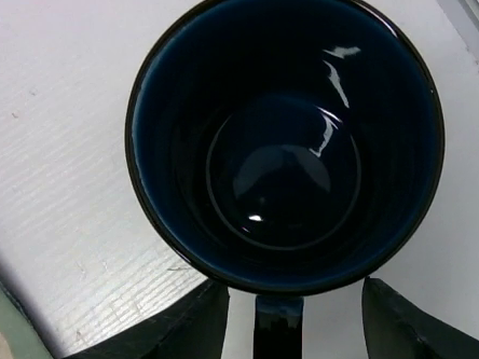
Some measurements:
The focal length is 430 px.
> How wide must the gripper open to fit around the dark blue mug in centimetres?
8.7 cm
